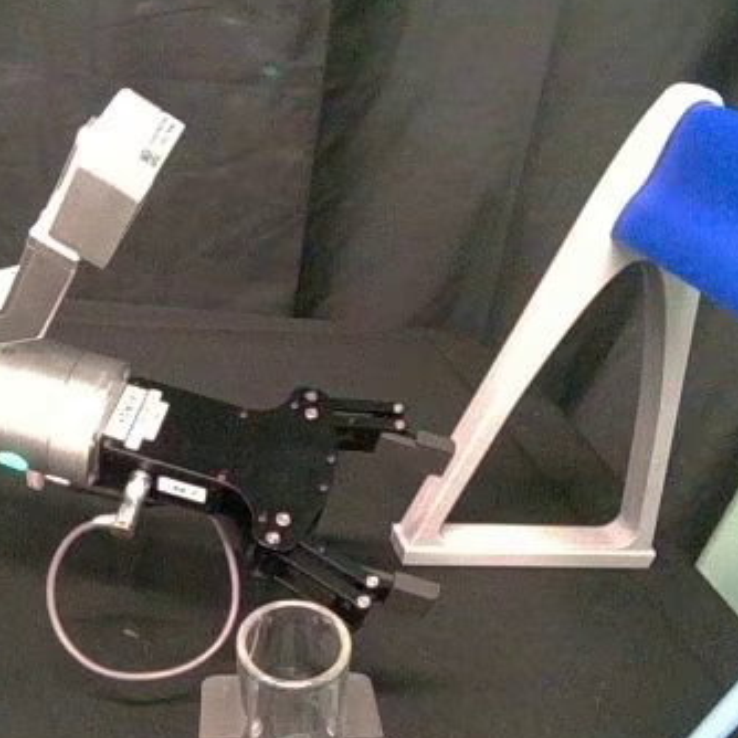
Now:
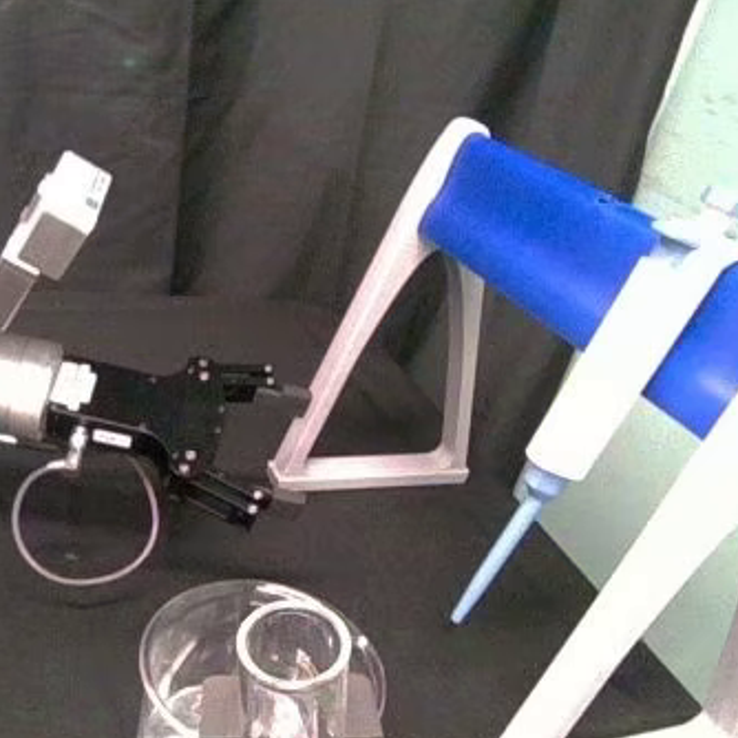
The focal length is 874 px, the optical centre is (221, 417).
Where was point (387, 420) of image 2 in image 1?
[549, 483]
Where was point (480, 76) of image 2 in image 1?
[686, 61]
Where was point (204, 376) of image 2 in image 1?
[312, 414]
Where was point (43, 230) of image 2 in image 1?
[79, 196]
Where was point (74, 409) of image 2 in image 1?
[133, 448]
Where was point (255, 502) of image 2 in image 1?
[368, 591]
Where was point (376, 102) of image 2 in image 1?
[550, 96]
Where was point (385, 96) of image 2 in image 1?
[561, 88]
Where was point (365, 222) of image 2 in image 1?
[528, 240]
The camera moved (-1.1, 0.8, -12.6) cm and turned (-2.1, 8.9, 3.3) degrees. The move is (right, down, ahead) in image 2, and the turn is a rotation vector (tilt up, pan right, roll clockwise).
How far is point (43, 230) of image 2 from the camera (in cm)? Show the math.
Match in image 1: (79, 196)
Lens distortion: small
Without the rotation = (79, 196) rotated by (2.1, -8.9, -3.3) degrees = (-82, 165)
Disparity in x = -82 - 43 = -125 px
Pixels from centre = -82 - 221 = -303 px
Depth = (focal length * move right - pixels from centre * move ahead) / disparity = (874 * (-1.1) - (-303) * (-12.6)) / (-125) = (-961.4 - 3817.8) / (-125) = -4779.2 / (-125) = 38.2 cm
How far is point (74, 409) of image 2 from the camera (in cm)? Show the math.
Match in image 1: (133, 448)
Lens distortion: small
Without the rotation = (133, 448) rotated by (2.1, -8.9, -3.3) degrees = (-6, 425)
Disparity in x = -6 - 74 = -80 px
Pixels from centre = -6 - 221 = -227 px
Depth = (focal length * move right - pixels from centre * move ahead) / disparity = (874 * (-1.1) - (-227) * (-12.6)) / (-80) = (-961.4 - 2860.2) / (-80) = -3821.6 / (-80) = 47.8 cm
